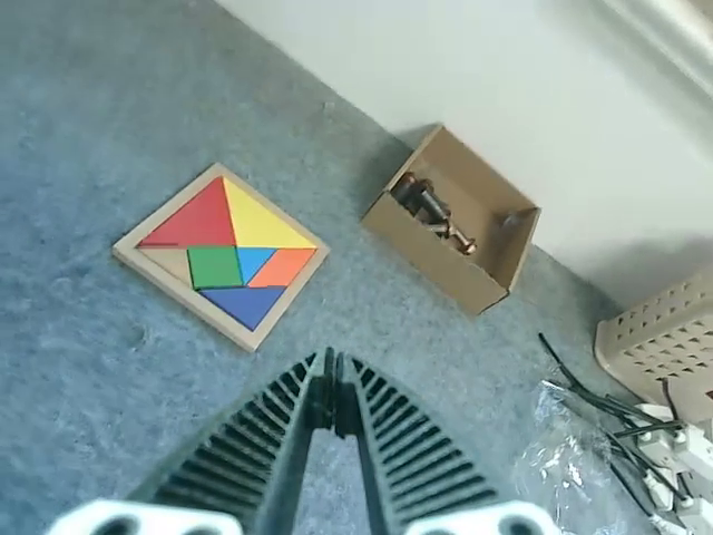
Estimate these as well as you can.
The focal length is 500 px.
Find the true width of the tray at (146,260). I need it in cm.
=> 12.1 centimeters.
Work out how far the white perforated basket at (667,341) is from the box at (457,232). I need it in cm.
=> 23.4 centimeters.
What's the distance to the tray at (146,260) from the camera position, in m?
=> 0.352 meters.
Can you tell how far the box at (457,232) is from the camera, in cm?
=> 52.0 centimeters.
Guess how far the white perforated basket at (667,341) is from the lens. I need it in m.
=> 0.502 meters.
